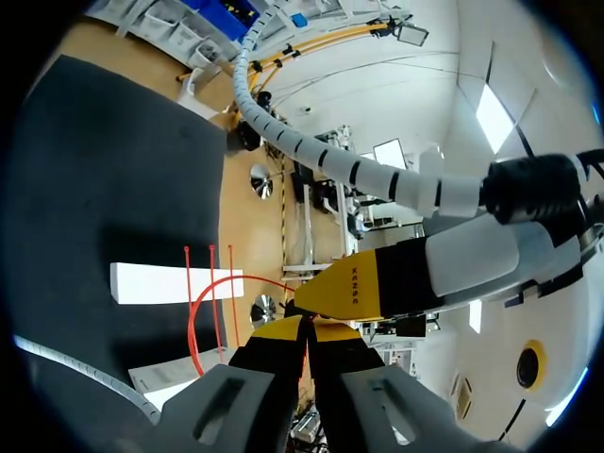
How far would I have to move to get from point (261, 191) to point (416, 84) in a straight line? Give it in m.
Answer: 2.49m
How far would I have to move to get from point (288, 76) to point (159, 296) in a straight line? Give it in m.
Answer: 2.45m
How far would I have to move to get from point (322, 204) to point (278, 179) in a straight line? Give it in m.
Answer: 1.06m
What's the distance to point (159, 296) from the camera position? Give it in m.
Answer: 0.24m
